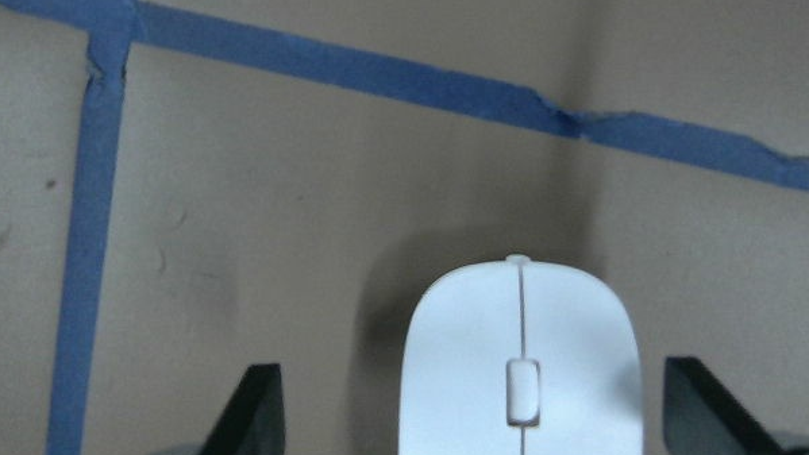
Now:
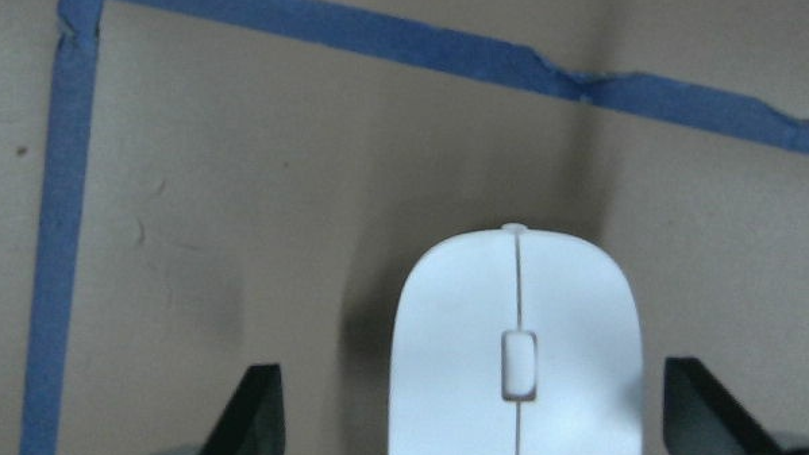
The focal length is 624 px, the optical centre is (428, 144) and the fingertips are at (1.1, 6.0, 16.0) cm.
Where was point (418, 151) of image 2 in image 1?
[424, 186]
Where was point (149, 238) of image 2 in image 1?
[170, 268]
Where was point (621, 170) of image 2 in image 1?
[619, 204]
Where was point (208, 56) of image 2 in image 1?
[227, 96]
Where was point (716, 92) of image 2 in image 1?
[710, 131]
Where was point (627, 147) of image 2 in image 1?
[625, 183]
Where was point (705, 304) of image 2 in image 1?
[703, 332]
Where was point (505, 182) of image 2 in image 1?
[508, 215]
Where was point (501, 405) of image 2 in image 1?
[507, 430]
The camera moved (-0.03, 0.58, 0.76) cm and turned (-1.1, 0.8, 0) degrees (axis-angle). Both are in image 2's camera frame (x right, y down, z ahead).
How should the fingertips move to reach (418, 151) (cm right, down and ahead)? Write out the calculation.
Same point in image 1: (424, 186)
Lens distortion: small
Corrected for the turn = (424, 186) rotated by (1.1, -0.8, 0) degrees = (415, 174)
Shift in y = 174 - 151 = 23 px
Pixels from centre = 174 - 144 = 30 px
Depth = (focal length * move down - pixels from centre * move ahead) / shift = (624 * 0.58 - 30 * 0.76) / 23 = (361.92 - 22.8) / 23 = 339.12 / 23 = 14.7 cm
Right of the camera = (x - centre x) * depth / focal length = (418 - 428) * 14.7 / 624 = -0.2 cm
Down from the camera = (y - centre y) * depth / focal length = (151 - 144) * 14.7 / 624 = 0.2 cm
Offset = (right, down, depth) - fingertips = (-0.2, 0.2, 14.7) - (1.1, 6.0, 16.0) = (-1.3, -5.8, -1.3) cm
Between the fingers? no
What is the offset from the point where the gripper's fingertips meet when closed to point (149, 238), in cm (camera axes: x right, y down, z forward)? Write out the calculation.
Same point in image 1: (170, 268)
Lens distortion: small, but the point shifts too little to triangulate reliably
Depth ≈ 15.2 cm
Right of the camera = (x - centre x) * depth / focal length = (149 - 428) * 15.2 / 624 = -6.8 cm
Down from the camera = (y - centre y) * depth / focal length = (238 - 144) * 15.2 / 624 = 2.3 cm
Offset = (right, down, depth) - fingertips = (-6.8, 2.3, 15.2) - (1.1, 6.0, 16.0) = (-7.9, -3.7, -0.8) cm
Between the fingers? no
